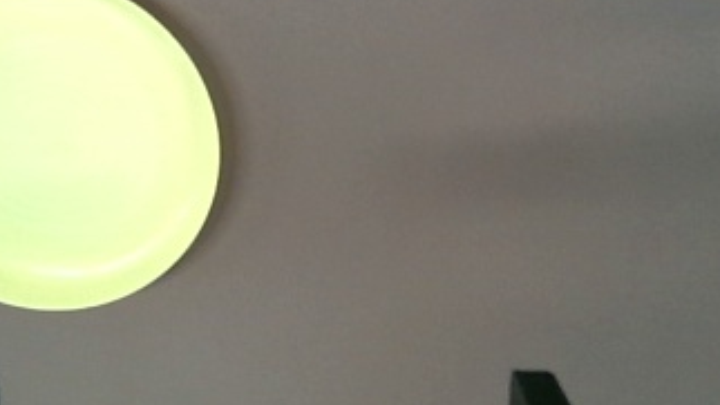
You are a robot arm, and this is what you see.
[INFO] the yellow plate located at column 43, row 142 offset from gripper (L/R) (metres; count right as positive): -0.135
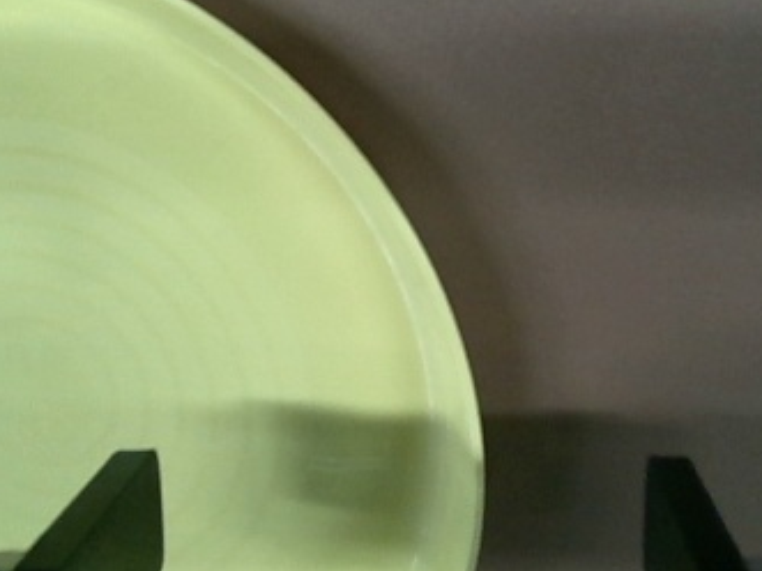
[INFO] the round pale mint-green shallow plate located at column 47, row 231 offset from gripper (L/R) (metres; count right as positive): -0.070
